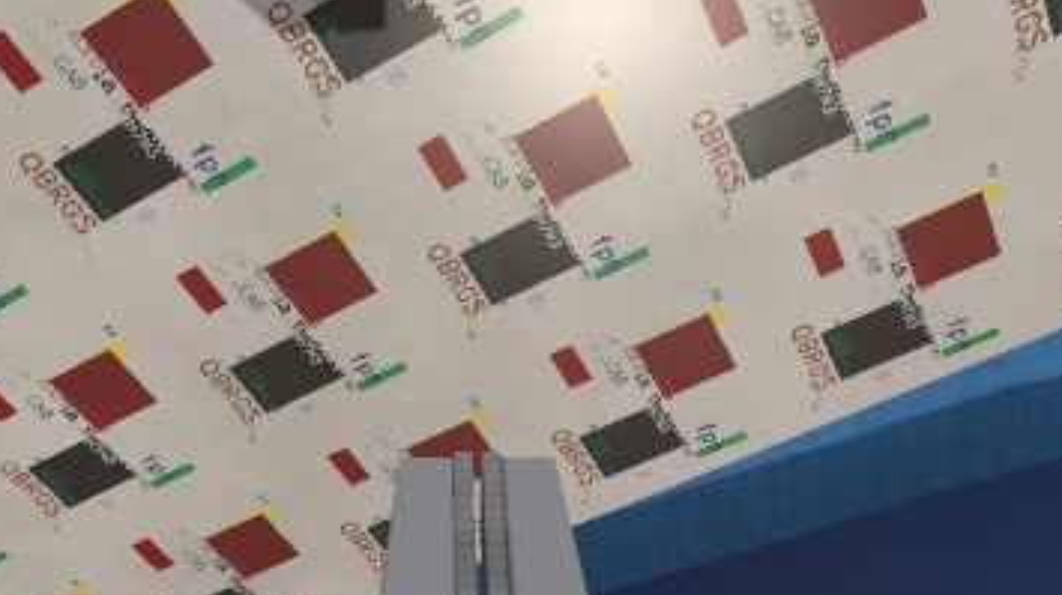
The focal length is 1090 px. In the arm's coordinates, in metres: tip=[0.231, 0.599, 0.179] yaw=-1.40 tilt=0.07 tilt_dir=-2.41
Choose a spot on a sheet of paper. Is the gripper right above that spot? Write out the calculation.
Sheet of paper: at (366, 145)
Where the gripper would land: (446, 156)
Error right in the image: about -0.015 m
Error up in the image: about 0.003 m
Image right, in the arm's axes = (cos(yaw), sin(yaw)) = (cos(-1.40), sin(-1.40)) = (0.170, -0.985)
Image up, in the arm's axes = (-sin(yaw), cos(yaw)) = (0.985, 0.170)
Move = error right * image right + error up * image up = -0.015 * (0.170, -0.985) + 0.003 * (0.985, 0.170) = (0.000, 0.015) m
Target = tip + move = (0.231, 0.599) + (0.000, 0.015) = (0.231, 0.614) m
Length of the move = sqrt(0.000^2 + 0.015^2) = 0.015 m
Lined up (within 0.02 m)? 0.015 < 0.02, so yes
